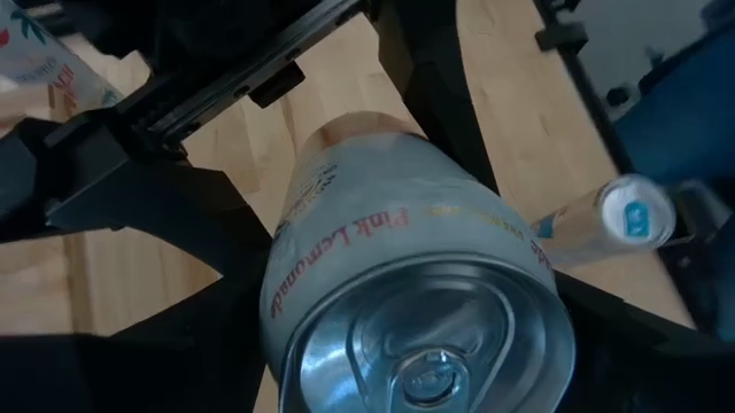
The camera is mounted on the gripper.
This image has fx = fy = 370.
the spot at (490, 132) depth value - 42 centimetres
distance from camera to the spot at (531, 321) - 8 centimetres
depth order the spot at (204, 90) vs the spot at (487, 111) - farther - the spot at (487, 111)
the spot at (188, 303) camera range - 7 centimetres
